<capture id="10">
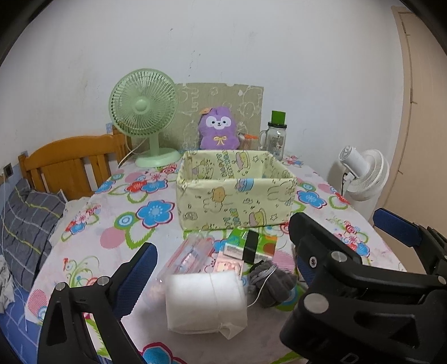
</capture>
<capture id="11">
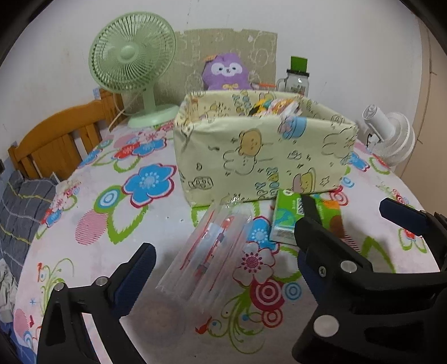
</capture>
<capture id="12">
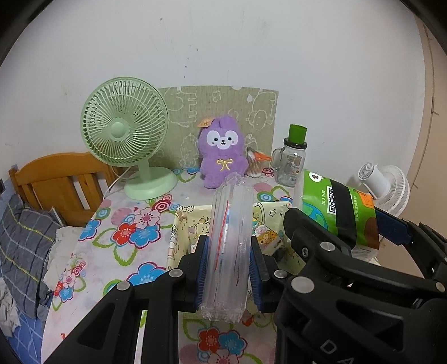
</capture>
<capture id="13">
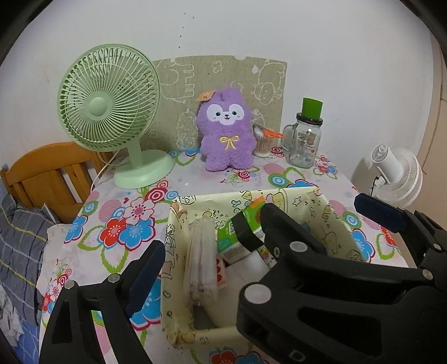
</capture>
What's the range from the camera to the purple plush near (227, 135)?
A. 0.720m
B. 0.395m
B
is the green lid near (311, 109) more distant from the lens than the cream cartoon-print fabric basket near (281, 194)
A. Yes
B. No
A
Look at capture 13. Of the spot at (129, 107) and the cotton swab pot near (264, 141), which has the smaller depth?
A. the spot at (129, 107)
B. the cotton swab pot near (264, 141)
A
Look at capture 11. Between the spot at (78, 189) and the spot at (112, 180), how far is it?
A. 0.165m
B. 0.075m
B
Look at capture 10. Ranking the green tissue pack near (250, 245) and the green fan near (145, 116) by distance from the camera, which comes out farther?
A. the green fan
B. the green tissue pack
A
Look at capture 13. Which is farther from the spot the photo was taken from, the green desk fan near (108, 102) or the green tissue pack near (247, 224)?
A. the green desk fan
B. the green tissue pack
A
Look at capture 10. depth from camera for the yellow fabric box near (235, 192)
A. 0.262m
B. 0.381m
A
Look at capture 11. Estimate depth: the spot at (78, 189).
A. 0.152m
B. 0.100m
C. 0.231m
C
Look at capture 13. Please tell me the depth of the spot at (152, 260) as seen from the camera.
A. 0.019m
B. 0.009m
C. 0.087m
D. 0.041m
C
